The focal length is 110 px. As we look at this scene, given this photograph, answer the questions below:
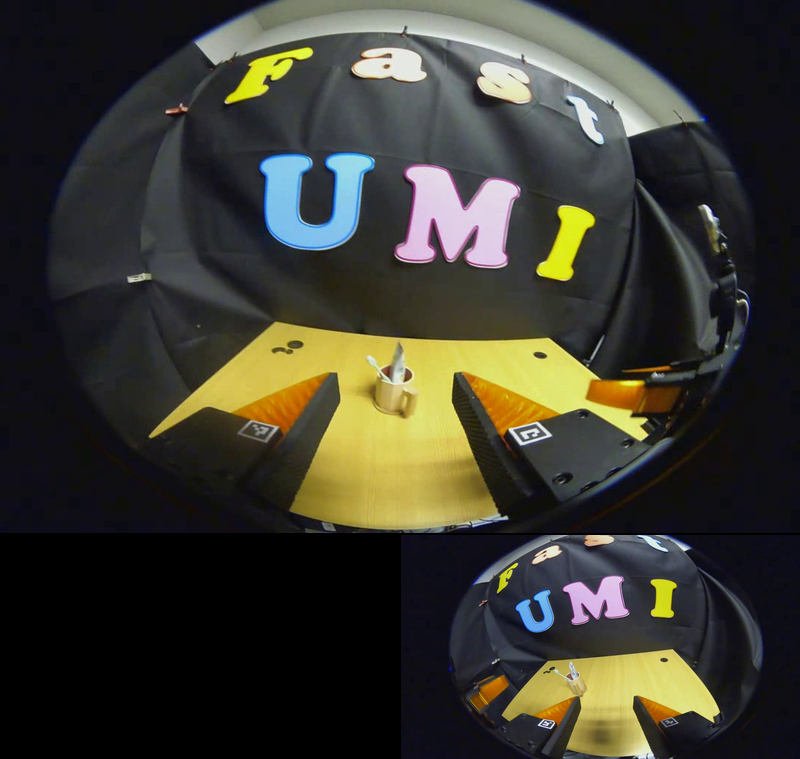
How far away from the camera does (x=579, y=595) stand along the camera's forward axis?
547 mm

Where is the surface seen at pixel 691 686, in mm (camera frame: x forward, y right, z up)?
(340, 442, -216)

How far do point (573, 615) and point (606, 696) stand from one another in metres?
0.547

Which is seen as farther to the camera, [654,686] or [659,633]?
[659,633]

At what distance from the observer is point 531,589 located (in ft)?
1.635

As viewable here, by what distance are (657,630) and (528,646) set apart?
1021 millimetres

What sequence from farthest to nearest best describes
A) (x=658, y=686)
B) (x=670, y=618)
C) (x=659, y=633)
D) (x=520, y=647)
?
(x=520, y=647)
(x=659, y=633)
(x=670, y=618)
(x=658, y=686)

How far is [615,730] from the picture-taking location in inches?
10.31

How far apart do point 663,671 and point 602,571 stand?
0.739 meters

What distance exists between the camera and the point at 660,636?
0.665 meters

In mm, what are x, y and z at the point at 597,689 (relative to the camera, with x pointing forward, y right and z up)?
(501, -19, -247)

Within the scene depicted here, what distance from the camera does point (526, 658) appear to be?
0.824 meters

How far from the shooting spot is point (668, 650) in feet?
2.373

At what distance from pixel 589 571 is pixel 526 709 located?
0.943 meters

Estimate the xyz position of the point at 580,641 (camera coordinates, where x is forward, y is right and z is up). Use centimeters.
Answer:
(73.7, -13.7, 4.3)

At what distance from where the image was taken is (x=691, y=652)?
684 millimetres

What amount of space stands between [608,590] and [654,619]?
1.162 ft

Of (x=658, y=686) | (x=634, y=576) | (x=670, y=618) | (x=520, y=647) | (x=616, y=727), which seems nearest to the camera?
(x=616, y=727)

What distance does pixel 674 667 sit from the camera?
51.4 centimetres

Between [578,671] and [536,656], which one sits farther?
[536,656]

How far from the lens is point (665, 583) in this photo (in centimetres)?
44.8

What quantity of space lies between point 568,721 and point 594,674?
57.2 centimetres

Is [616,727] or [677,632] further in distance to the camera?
[677,632]
